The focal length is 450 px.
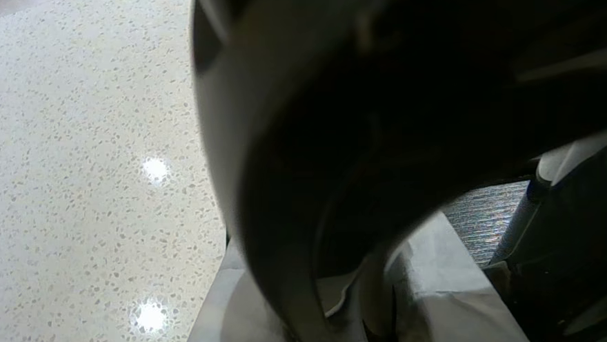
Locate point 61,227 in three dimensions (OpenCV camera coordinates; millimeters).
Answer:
(-188, 44, 341)

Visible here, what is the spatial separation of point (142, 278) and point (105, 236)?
52 millimetres

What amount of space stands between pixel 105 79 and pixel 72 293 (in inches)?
8.12

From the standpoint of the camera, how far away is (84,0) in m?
0.49

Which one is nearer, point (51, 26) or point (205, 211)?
point (205, 211)

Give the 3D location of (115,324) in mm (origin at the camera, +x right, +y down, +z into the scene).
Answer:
(-124, 102, 287)

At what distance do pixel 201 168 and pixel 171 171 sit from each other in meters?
0.03

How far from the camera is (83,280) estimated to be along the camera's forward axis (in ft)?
1.02

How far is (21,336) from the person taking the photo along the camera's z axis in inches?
11.80

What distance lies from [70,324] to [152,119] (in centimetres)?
17.2

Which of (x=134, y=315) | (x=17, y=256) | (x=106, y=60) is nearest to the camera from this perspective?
(x=134, y=315)

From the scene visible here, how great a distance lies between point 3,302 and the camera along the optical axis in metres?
0.32

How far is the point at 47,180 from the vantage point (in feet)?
1.22

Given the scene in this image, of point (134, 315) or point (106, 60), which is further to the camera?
point (106, 60)

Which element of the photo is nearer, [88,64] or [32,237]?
[32,237]

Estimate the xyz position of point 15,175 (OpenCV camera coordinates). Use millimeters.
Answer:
(-252, 4, 386)

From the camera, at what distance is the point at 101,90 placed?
414 mm

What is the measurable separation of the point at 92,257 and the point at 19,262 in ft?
0.22

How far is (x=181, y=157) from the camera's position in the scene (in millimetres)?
348

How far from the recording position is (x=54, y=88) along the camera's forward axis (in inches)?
17.05

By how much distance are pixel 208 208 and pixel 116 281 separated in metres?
0.08

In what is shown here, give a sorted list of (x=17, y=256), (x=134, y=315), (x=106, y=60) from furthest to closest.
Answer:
1. (x=106, y=60)
2. (x=17, y=256)
3. (x=134, y=315)

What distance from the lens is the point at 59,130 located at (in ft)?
1.31
